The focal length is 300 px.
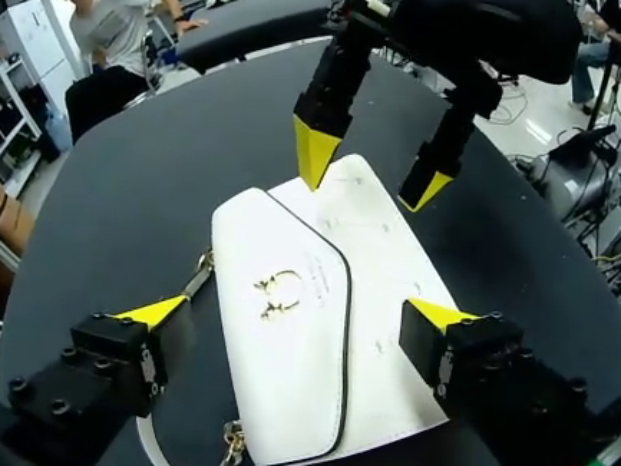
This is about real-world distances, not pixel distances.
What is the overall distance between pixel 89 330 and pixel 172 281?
21.3 centimetres

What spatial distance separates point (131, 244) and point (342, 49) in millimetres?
298

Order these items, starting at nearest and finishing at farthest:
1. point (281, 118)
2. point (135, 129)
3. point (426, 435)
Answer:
point (426, 435) → point (281, 118) → point (135, 129)

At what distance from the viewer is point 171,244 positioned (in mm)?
291

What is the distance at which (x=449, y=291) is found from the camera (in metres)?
0.212

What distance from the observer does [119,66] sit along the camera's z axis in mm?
1099

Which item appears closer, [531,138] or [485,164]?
[485,164]

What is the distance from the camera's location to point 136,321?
7.6 centimetres

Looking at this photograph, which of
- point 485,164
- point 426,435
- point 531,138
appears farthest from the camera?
point 531,138

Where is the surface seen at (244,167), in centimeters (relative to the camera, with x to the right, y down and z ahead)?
(-7.7, -7.7, 34.4)

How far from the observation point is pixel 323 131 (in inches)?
5.96

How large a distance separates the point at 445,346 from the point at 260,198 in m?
0.182

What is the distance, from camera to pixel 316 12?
83.1 centimetres

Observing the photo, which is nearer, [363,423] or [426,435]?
[363,423]

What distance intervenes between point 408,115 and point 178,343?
358 mm

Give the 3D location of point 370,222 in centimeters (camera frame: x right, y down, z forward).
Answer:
(3.9, -0.6, 19.5)

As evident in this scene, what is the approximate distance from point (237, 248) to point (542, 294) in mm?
240

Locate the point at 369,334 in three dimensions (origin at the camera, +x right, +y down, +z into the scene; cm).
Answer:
(3.1, 5.4, 15.1)

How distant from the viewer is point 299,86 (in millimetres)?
445

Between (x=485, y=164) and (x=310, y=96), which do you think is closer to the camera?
(x=310, y=96)

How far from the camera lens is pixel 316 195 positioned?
0.718 feet

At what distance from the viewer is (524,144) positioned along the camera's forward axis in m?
1.339

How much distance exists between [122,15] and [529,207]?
166.3 cm
